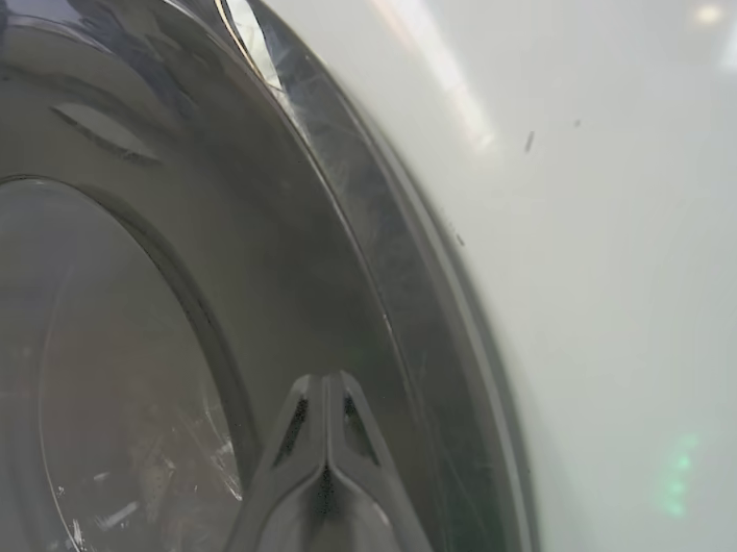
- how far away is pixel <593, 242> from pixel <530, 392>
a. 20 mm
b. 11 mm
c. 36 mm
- c.
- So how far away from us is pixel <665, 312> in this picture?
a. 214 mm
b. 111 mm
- b.
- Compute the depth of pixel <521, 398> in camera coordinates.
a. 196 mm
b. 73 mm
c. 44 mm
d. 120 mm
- d.
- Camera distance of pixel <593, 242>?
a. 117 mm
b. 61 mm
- a.
